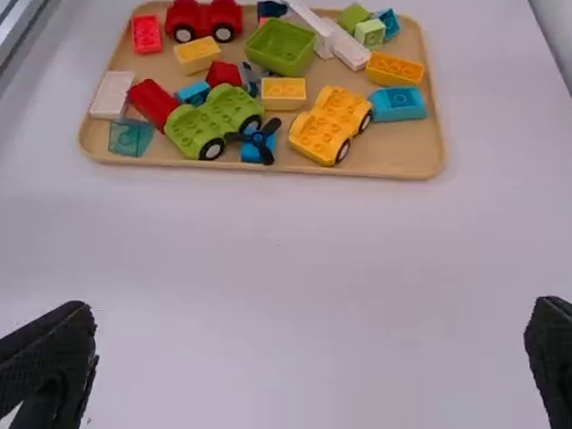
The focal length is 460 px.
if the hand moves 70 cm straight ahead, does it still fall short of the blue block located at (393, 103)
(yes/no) No.
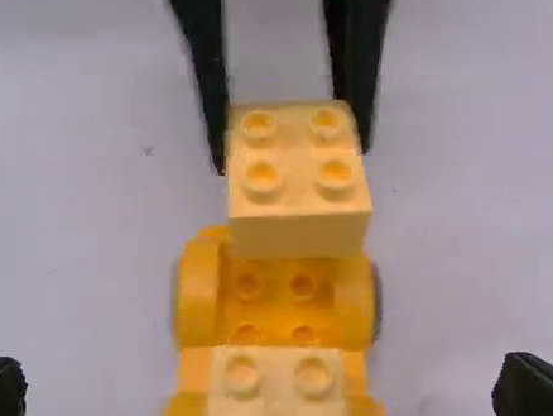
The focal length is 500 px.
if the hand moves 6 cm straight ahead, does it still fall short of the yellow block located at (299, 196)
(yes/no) No.
